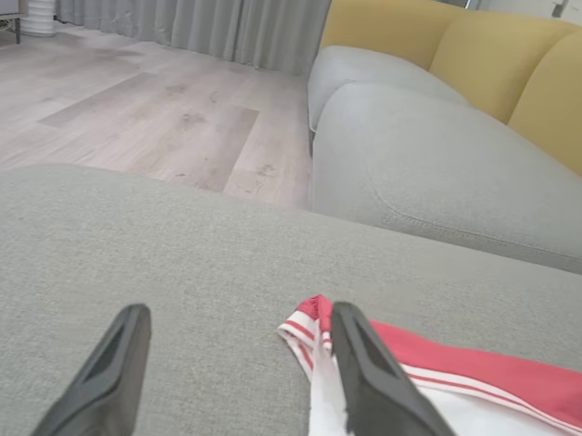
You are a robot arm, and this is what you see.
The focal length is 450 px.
range delta point <568, 136> minus the grey sofa seat located at <479, 178> (centimeters):
50
deeper of point <60, 365> and the grey cushion located at <108, 253>:
grey cushion located at <108, 253>
closer to viewer point <62, 52> vs point <140, 7>:
point <62, 52>
depth to point <394, 373> (centimeters):
8
depth of point <186, 14> (centimeters):
364
point <275, 182> depth estimate (centimeters):
162
Distance (the grey sofa seat located at <479, 178>, the grey cushion located at <108, 253>) (centimeters):
66
